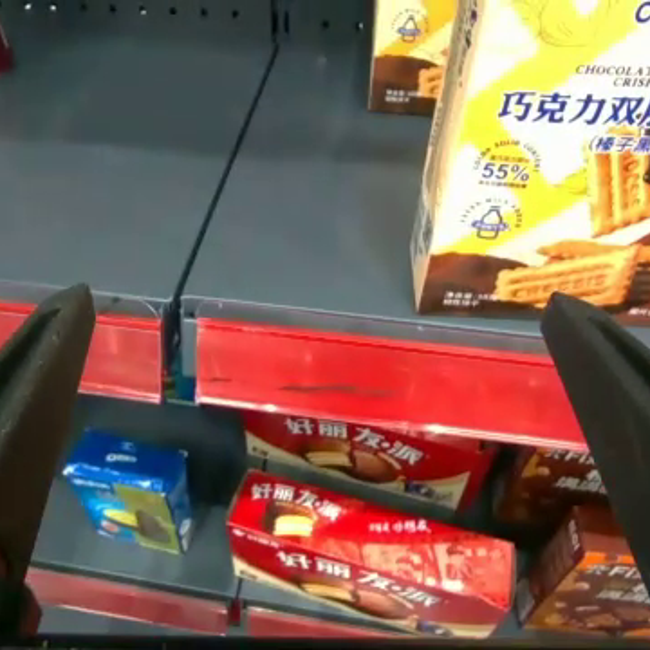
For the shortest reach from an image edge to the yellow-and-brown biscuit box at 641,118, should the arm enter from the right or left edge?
Right
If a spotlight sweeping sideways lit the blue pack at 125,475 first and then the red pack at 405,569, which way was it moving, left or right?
Right
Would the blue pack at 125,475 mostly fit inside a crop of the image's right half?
No
